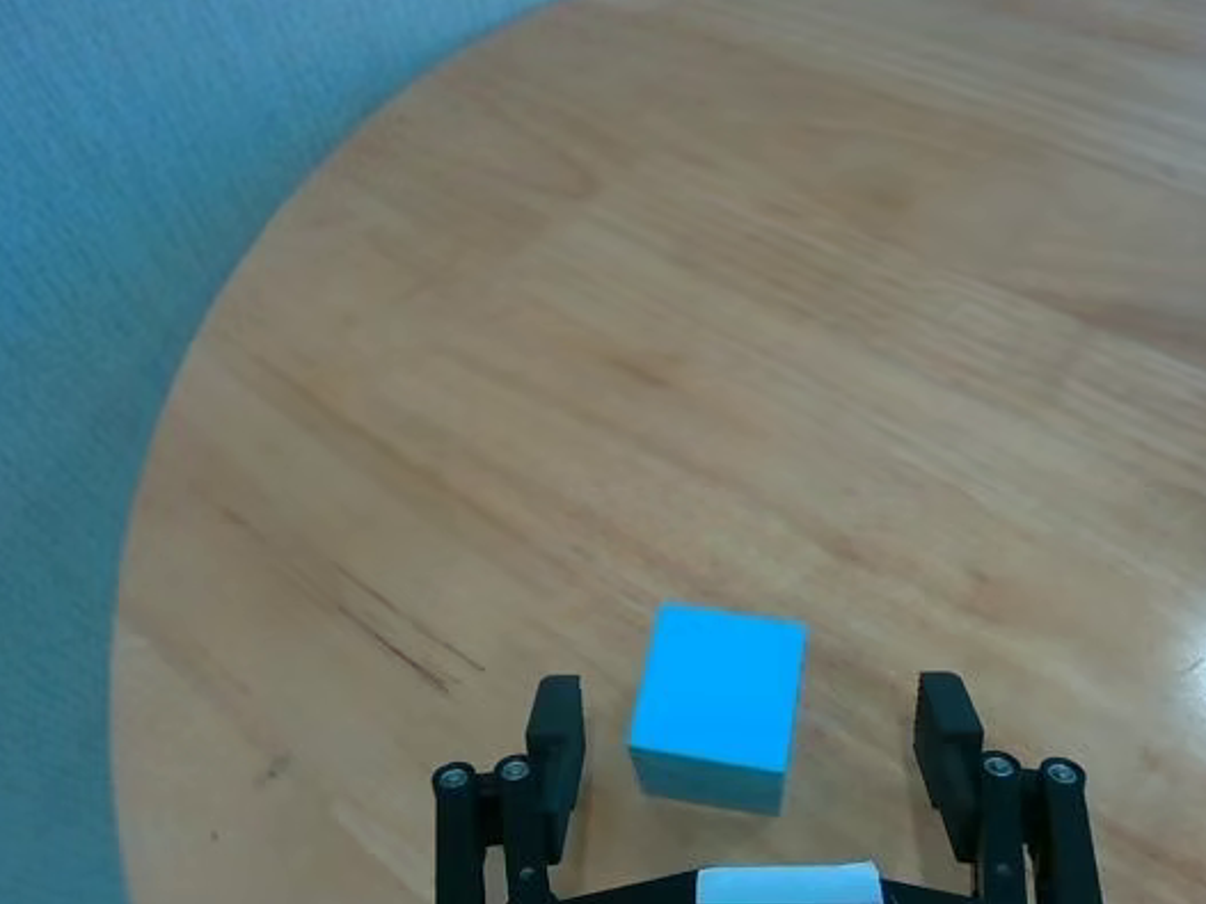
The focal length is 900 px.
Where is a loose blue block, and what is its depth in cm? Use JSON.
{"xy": [721, 703], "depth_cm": 16.9}
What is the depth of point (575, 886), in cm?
17.9
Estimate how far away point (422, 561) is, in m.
0.227
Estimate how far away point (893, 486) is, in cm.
23.4
